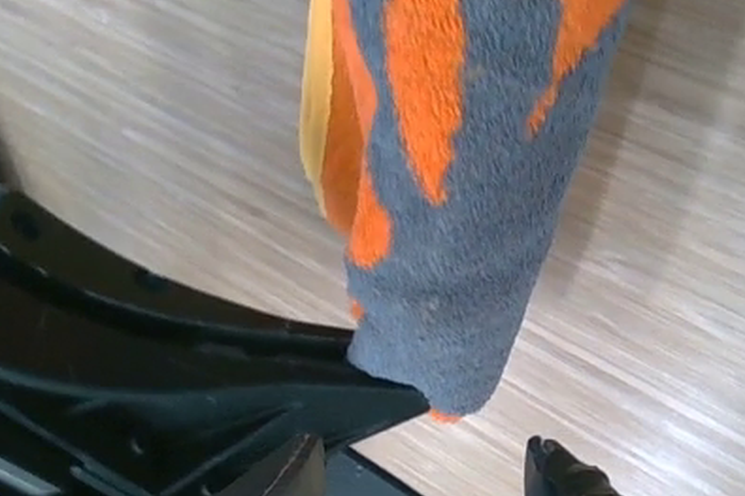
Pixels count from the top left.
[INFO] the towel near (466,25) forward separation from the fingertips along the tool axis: 4.6 cm.
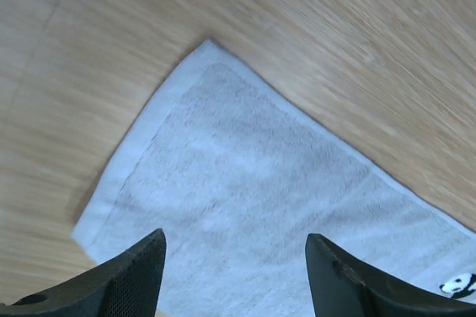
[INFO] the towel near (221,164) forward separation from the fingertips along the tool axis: 8.4 cm.
